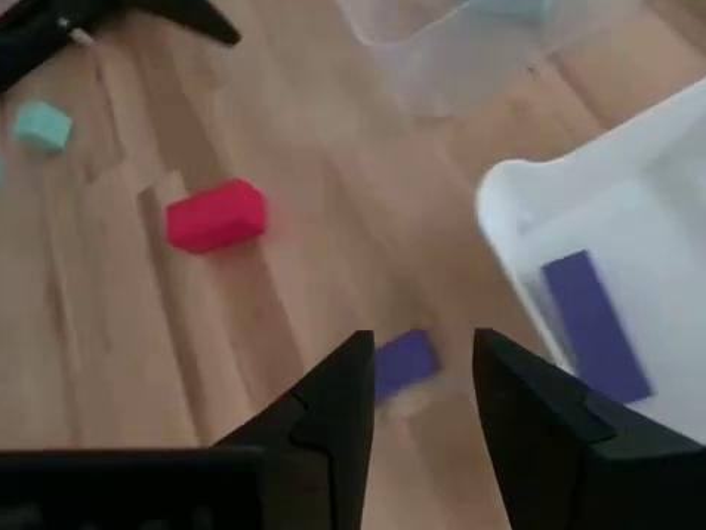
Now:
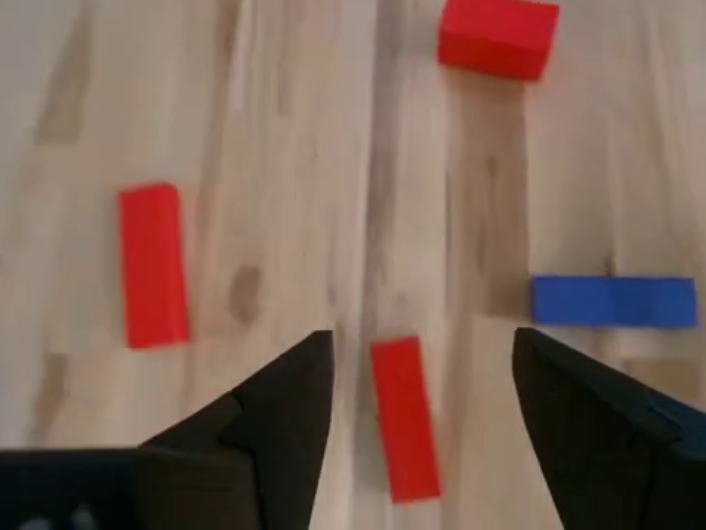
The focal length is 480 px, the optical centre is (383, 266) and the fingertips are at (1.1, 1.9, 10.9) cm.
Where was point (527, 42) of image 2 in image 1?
[240, 211]
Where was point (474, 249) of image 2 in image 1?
[266, 382]
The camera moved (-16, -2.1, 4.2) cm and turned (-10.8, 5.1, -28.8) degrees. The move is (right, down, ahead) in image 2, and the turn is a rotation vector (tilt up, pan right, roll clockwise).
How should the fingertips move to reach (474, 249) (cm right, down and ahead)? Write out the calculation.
In image 1: (266, 382)
Lens distortion: small
Corrected for the turn = (266, 382) rotated by (10.8, -5.1, 28.8) degrees = (203, 213)
Disparity in x = 203 - 474 = -271 px
Pixels from centre = 203 - 383 = -180 px
Depth = (focal length · move right - pixels from centre · move ahead) / disparity = (480 · (-16) - (-180) · 4.2) / (-271) = (-7680 - (-756)) / (-271) = -6924 / (-271) = 25.5 cm
Right of the camera = (x - centre x) · depth / focal length = (474 - 383) · 25.5 / 480 = 4.8 cm
Down from the camera = (y - centre y) · depth / focal length = (249 - 266) · 25.5 / 480 = -0.9 cm
Offset = (right, down, depth) - fingertips = (4.8, -0.9, 25.5) - (1.1, 1.9, 10.9) = (3.7, -2.8, 14.6) cm
Would the fingertips close on that exact spot? no
